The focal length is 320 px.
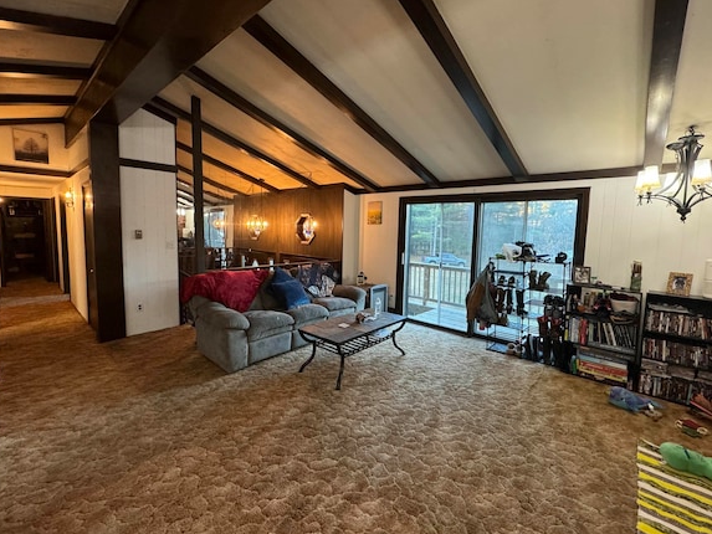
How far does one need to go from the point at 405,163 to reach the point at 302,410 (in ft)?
11.2

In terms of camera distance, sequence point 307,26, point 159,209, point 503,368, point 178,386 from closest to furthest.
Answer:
point 307,26, point 178,386, point 503,368, point 159,209

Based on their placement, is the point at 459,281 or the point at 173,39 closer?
the point at 173,39

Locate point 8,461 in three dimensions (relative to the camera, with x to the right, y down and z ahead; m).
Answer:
(-2.28, 1.27, 2.23)

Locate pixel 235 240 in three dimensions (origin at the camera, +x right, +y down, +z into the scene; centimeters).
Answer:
(-351, -80, 956)

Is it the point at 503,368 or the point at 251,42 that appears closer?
the point at 251,42

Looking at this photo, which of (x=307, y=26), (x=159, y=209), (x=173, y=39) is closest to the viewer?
(x=173, y=39)

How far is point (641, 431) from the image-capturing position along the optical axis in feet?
8.64

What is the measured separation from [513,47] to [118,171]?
4.71m

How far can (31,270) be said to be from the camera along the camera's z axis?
29.4 feet

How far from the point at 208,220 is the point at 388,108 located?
894 centimetres

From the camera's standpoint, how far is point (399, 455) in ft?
7.61

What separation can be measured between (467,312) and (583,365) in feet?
4.78

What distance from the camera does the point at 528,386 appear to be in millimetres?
3349

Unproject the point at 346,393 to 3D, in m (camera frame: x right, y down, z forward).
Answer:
(-0.09, 1.20, 3.14)

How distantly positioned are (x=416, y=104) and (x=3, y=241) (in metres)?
10.4

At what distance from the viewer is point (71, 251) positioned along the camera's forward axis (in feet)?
19.7

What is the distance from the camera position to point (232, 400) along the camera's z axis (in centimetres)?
298

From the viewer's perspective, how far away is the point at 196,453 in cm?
230

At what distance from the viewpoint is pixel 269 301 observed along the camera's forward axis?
443cm

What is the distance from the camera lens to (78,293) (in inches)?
220

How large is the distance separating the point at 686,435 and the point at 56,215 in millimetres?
10297
